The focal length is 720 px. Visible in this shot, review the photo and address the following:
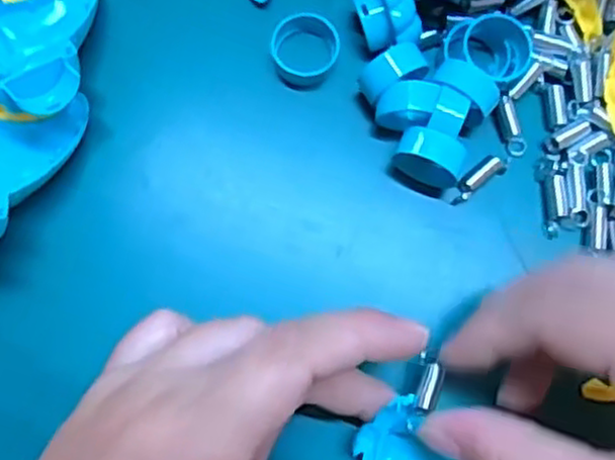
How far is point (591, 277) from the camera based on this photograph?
194 millimetres

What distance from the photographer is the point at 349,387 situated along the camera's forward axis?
0.235 meters

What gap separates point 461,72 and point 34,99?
14.8 centimetres

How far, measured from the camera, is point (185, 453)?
0.192m

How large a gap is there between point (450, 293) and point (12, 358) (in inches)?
6.28

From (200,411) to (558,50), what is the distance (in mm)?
186

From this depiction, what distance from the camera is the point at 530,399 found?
0.775ft

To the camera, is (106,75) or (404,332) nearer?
(404,332)

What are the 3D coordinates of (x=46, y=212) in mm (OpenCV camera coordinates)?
(-95, -6, 261)

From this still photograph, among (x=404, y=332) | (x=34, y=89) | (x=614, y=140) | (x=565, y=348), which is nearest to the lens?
(x=565, y=348)

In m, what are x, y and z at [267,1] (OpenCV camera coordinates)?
(-0.016, -0.090, 0.279)

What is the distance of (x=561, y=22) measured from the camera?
277 millimetres

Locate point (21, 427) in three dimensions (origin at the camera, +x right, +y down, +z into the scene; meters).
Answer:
(-0.104, 0.071, 0.264)

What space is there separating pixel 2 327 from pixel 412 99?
0.556ft

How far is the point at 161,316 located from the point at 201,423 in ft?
0.181

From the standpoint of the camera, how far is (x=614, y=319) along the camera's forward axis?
184 millimetres

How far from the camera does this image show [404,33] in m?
0.262

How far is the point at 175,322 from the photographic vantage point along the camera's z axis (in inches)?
9.51

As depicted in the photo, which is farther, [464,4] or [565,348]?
[464,4]

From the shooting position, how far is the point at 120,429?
0.673 ft

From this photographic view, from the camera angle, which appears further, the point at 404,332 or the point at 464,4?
the point at 464,4

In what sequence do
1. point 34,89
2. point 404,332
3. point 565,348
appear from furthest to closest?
point 34,89
point 404,332
point 565,348

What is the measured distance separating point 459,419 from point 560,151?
0.110m
